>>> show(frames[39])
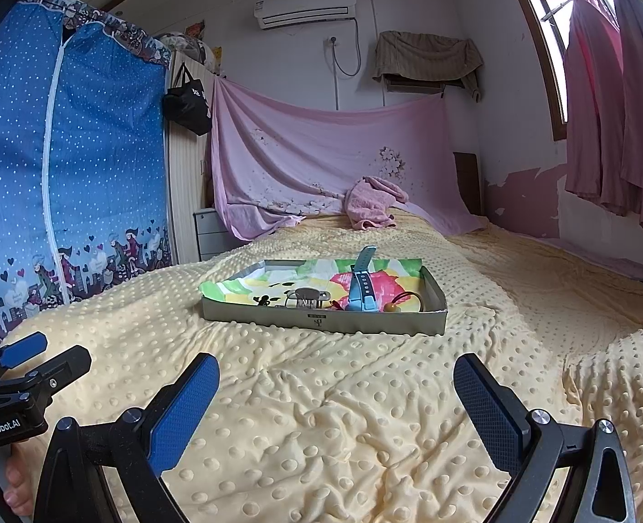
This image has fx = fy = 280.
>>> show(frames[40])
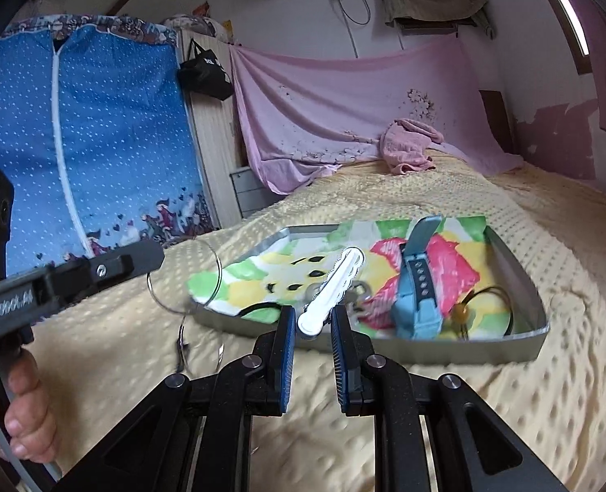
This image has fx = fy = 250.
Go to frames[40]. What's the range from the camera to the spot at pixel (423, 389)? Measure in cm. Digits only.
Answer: 6.3
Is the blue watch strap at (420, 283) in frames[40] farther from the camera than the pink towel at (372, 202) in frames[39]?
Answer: No.
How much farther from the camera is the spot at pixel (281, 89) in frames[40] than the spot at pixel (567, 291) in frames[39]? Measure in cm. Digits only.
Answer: 99.3
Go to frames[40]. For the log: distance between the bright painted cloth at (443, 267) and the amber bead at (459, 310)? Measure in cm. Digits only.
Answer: 12.6
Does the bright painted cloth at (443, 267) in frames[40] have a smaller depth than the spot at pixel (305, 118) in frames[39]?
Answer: Yes.
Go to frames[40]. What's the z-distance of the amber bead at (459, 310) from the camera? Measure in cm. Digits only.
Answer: 17.3
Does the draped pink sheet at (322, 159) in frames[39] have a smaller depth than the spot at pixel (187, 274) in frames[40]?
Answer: No.
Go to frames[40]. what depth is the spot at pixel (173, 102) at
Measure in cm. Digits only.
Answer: 101.8
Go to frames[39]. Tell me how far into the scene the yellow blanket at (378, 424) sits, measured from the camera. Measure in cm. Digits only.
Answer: 18.8
